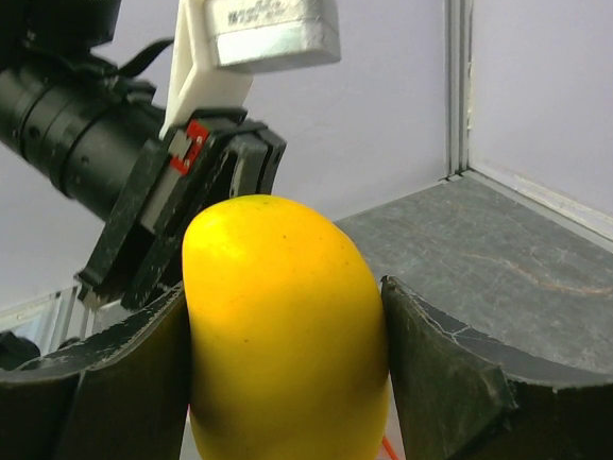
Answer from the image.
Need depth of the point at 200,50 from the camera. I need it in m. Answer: about 0.141 metres
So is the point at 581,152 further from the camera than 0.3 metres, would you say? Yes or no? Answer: yes
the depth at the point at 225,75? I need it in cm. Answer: about 15.0 centimetres
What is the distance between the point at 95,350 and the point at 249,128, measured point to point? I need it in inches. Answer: about 4.5 inches
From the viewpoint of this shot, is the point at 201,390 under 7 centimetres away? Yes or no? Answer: no
